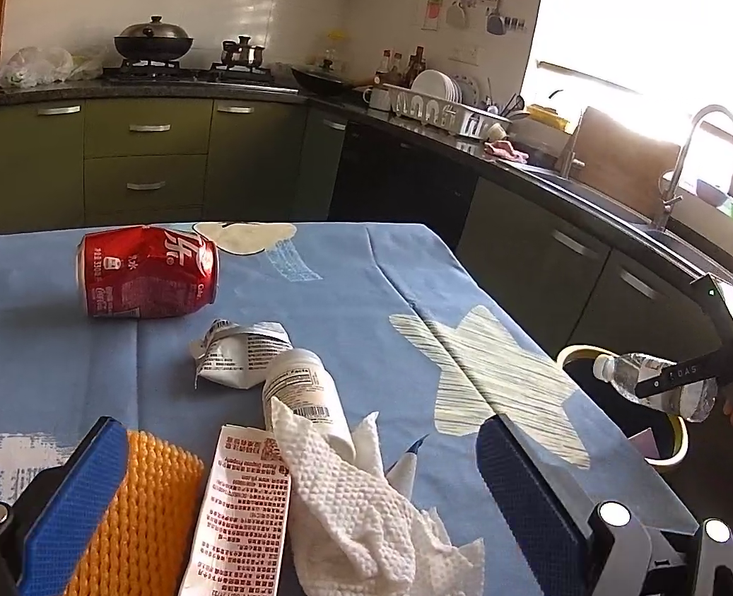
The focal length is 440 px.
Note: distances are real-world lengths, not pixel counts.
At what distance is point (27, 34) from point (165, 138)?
0.880m

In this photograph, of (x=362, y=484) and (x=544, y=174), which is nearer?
(x=362, y=484)

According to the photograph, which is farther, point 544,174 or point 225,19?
point 225,19

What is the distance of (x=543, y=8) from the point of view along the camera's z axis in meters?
1.297

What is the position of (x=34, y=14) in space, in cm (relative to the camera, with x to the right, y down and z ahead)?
(-130.6, -121.3, 111.1)

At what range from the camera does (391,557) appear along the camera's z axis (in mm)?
177

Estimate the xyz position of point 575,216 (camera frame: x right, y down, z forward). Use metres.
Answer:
(0.469, -0.177, 0.876)

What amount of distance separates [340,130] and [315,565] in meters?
1.500

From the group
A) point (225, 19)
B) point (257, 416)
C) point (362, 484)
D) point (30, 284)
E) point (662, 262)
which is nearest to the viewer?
point (362, 484)

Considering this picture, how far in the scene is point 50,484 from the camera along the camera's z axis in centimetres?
6.5

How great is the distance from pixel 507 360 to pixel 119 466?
1.244ft

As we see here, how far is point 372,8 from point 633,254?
180.1 centimetres

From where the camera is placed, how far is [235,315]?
0.359 meters

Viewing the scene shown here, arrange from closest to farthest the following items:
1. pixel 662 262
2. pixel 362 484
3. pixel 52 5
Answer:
pixel 362 484, pixel 662 262, pixel 52 5

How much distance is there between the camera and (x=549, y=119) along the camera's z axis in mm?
1395

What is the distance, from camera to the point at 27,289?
295 millimetres

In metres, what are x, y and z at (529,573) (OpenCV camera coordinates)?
(0.106, 0.163, 0.211)

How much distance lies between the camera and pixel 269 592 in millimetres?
130

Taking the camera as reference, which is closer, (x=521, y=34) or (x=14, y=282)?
(x=14, y=282)

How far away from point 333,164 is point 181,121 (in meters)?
0.576

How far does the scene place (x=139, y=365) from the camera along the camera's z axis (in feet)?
0.908

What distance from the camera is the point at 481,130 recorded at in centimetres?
141.7

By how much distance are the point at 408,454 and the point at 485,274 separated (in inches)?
36.56
